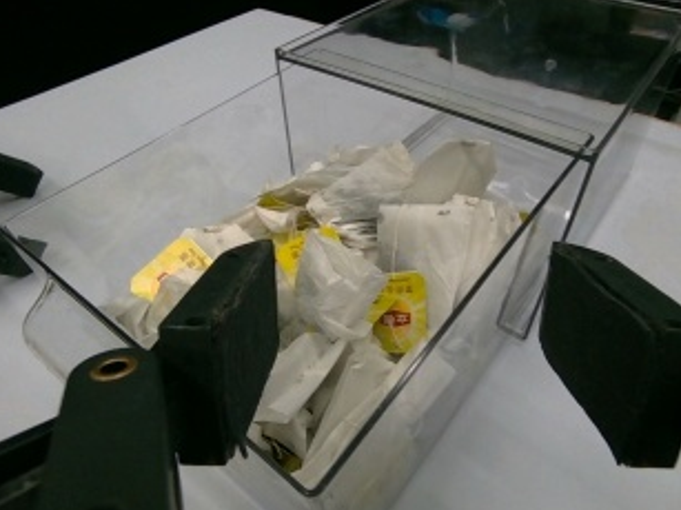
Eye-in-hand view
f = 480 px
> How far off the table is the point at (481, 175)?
3.0 inches
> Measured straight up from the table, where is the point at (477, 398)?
0.0 inches
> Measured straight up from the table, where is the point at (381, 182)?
2.6 inches
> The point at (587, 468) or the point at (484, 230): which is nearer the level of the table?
The point at (587, 468)
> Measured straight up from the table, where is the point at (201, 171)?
3.0 inches
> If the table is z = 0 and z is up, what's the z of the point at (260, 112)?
3.5 inches
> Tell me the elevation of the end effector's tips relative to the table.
4.7 inches
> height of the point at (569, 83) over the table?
2.1 inches
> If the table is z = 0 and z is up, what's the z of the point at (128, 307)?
2.4 inches
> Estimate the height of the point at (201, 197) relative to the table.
2.5 inches
